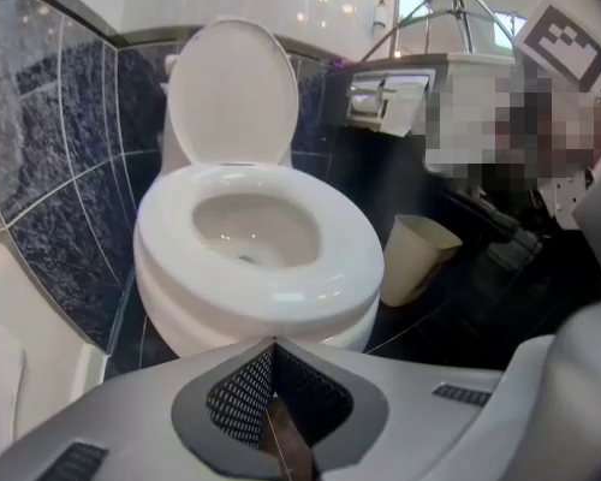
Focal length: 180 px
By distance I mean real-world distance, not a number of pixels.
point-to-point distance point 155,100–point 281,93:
46.6 cm
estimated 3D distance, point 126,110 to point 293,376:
88.4 cm
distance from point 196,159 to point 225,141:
9.1 cm
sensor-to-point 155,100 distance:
43.4 cm
